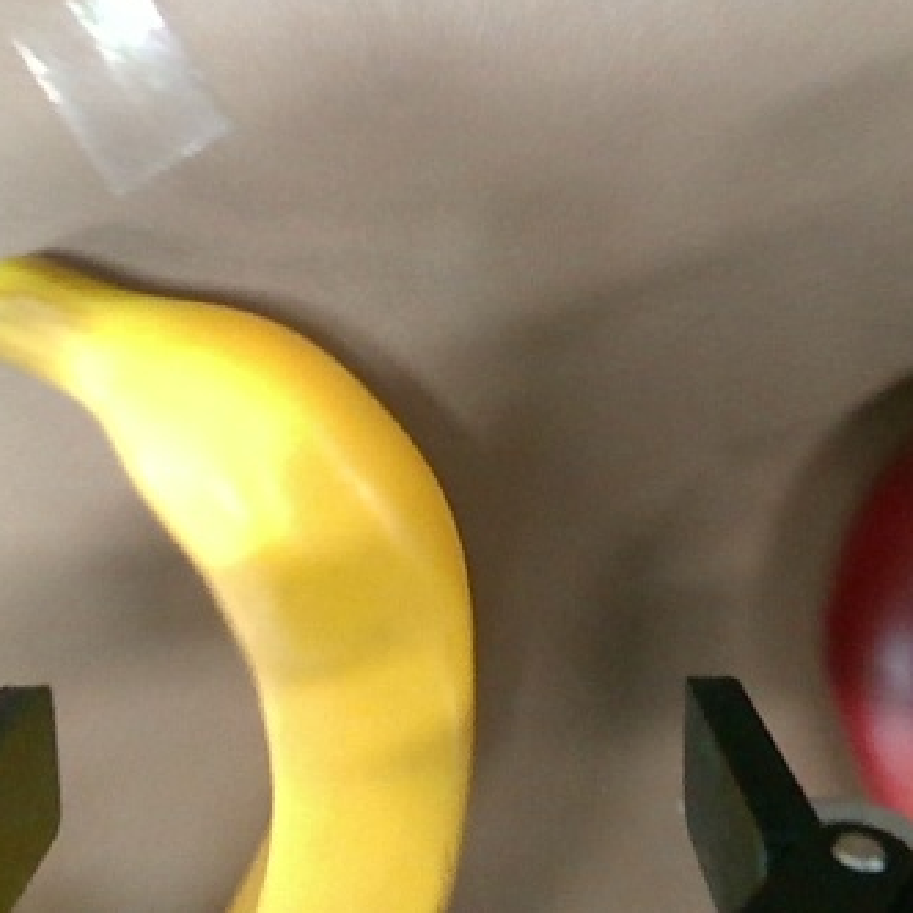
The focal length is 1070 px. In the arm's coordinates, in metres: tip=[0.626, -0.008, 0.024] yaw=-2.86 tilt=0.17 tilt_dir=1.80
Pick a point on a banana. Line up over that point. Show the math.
Banana: pixel (306, 554)
Where the gripper would land: (376, 706)
Gap right in the image ~ -0.010 m
Gap up in the image ~ 0.025 m
Image right, in the arm's axes = (cos(yaw), sin(yaw)) = (cos(-2.86), sin(-2.86)) = (-0.961, -0.278)
Image up, in the arm's axes = (-sin(yaw), cos(yaw)) = (0.278, -0.961)
Move = gap right * image right + gap up * image up = -0.010 * (-0.961, -0.278) + 0.025 * (0.278, -0.961) = (0.017, -0.021) m
Target = tip + move = (0.626, -0.008) + (0.017, -0.021) = (0.643, -0.029) m
Distance to move = sqrt(0.017**2 + (-0.021)**2) = 0.027 m
Lined up already (within 0.02 m)? 0.027 >= 0.02, so no
